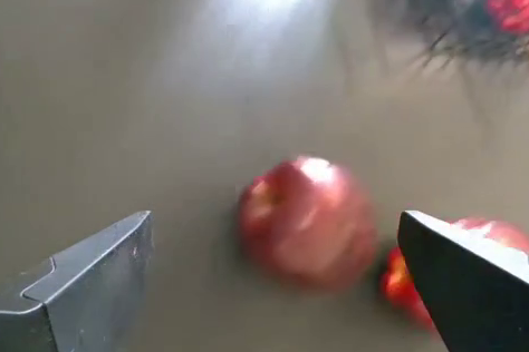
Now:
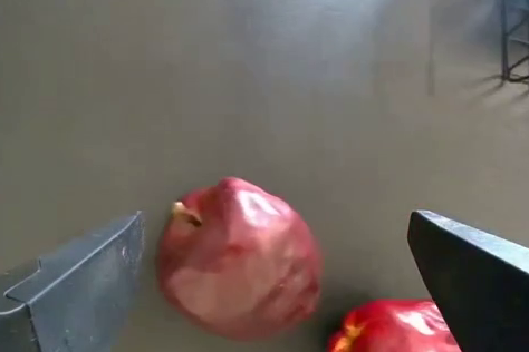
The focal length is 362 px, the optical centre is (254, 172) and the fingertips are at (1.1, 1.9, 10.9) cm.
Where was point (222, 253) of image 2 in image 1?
[300, 219]
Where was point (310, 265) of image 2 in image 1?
[364, 219]
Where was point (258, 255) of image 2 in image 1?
[328, 218]
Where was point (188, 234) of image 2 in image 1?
[271, 207]
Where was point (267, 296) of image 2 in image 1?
[340, 250]
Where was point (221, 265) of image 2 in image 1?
[301, 229]
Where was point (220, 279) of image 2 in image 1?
[302, 240]
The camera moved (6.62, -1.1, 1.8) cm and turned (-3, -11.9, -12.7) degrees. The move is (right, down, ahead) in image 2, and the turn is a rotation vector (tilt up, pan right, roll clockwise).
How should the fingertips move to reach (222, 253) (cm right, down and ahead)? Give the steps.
Match in image 1: (300, 219)
Lens distortion: small
Without the rotation = (300, 219) rotated by (3, 11.9, 12.7) degrees = (368, 220)
Disparity in x = 368 − 222 = 146 px
Pixels from centre = 368 − 254 = 114 px
Depth = (focal length × move right − pixels from centre × move ahead) ÷ disparity = (362 × 6.62 − 114 × 1.8) ÷ 146 = (2396.44 − 205.2) ÷ 146 = 2191.24 ÷ 146 = 15.0 cm
Right of the camera = (x − centre x) × depth ÷ focal length = (222 − 254) × 15.0 ÷ 362 = -1.3 cm
Down from the camera = (y − centre y) × depth ÷ focal length = (253 − 172) × 15.0 ÷ 362 = 3.4 cm
From the fingertips = (right, down, depth) − fingertips = (-1.3, 3.4, 15.0) − (1.1, 1.9, 10.9) = (-2.4, 1.5, 4.1) cm
Between the fingers? no
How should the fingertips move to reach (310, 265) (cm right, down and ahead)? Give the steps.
Match in image 1: (364, 219)
Lens distortion: small
Without the rotation = (364, 219) rotated by (3, 11.9, 12.7) degrees = (439, 237)
Disparity in x = 439 − 310 = 129 px
Pixels from centre = 439 − 254 = 185 px
Depth = (focal length × move right − pixels from centre × move ahead) ÷ disparity = (362 × 6.62 − 185 × 1.8) ÷ 129 = (2396.44 − 333) ÷ 129 = 2063.44 ÷ 129 = 16.0 cm
Right of the camera = (x − centre x) × depth ÷ focal length = (310 − 254) × 16.0 ÷ 362 = 2.5 cm
Down from the camera = (y − centre y) × depth ÷ focal length = (265 − 172) × 16.0 ÷ 362 = 4.1 cm
From the fingertips = (right, down, depth) − fingertips = (2.5, 4.1, 16.0) − (1.1, 1.9, 10.9) = (1.4, 2.2, 5.1) cm
Between the fingers? no
